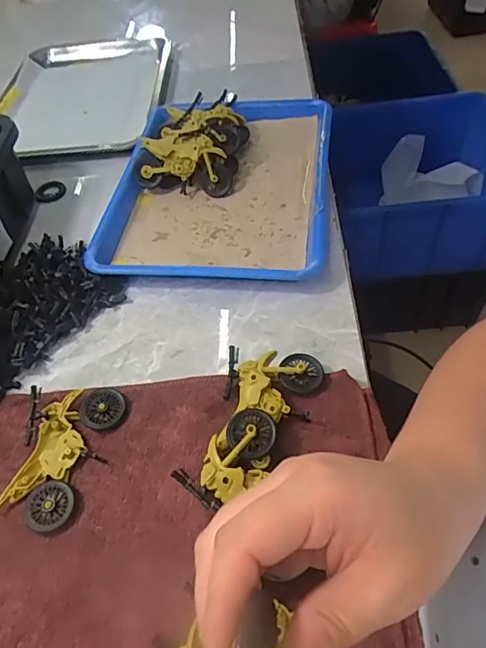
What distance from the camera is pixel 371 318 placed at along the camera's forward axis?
4.465 feet

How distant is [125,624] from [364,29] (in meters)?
1.84

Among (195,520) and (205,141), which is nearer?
(195,520)

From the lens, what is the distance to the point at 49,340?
1.542ft

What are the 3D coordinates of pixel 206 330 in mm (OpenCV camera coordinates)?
(-35, 6, 471)

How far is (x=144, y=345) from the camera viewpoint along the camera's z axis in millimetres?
469

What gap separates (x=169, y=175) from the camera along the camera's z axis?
59.2cm

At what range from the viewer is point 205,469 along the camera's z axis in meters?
0.35

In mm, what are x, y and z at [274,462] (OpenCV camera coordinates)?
(23, 105, 368)

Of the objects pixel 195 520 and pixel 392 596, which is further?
pixel 195 520

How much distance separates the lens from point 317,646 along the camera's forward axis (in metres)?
0.16

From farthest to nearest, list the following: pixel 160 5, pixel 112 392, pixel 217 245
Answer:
pixel 160 5
pixel 217 245
pixel 112 392

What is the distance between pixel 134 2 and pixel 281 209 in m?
0.90

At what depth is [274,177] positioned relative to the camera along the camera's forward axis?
0.60m

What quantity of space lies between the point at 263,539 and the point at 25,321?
38.1cm

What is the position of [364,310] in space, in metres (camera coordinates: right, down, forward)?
(0.328, -0.037, 1.320)

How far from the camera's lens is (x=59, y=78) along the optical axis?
89.7 centimetres

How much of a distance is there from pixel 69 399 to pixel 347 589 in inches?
12.35

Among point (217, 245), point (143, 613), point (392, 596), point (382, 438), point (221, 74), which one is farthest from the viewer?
point (221, 74)

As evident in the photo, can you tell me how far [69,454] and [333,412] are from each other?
215mm

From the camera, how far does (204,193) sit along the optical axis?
60.0 centimetres

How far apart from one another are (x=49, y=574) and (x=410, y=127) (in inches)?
50.34
